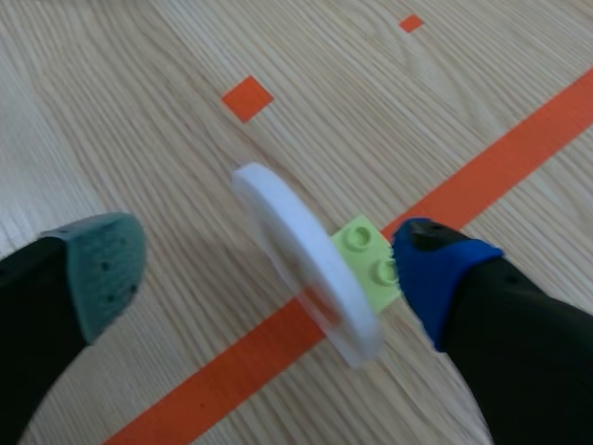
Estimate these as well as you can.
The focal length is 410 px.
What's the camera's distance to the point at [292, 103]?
About 19.7 cm.
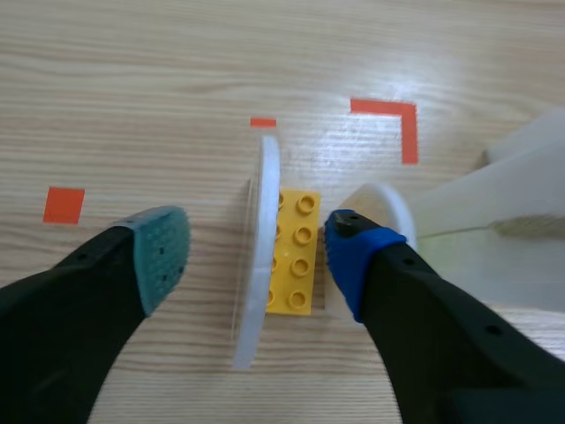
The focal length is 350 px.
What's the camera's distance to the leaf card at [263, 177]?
About 11.6 cm.
